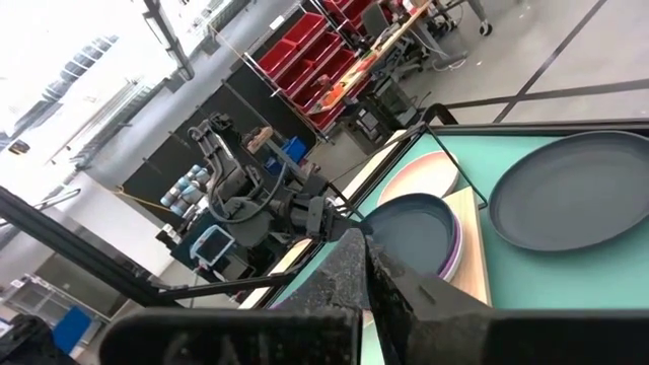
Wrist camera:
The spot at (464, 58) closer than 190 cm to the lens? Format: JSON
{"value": false}
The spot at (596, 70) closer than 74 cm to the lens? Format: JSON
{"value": false}
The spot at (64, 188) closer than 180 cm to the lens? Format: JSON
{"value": false}
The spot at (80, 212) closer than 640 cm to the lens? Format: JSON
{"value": true}
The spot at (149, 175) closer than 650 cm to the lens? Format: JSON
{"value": true}
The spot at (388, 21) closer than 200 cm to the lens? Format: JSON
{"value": false}
